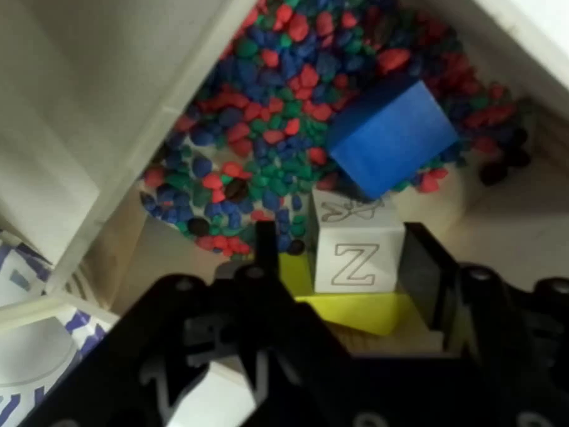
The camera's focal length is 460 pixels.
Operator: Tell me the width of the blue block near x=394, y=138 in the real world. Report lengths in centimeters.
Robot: roughly 3.6 centimeters
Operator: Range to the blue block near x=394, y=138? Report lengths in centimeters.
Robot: roughly 15.2 centimeters
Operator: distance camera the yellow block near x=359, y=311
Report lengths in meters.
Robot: roughly 0.171 meters
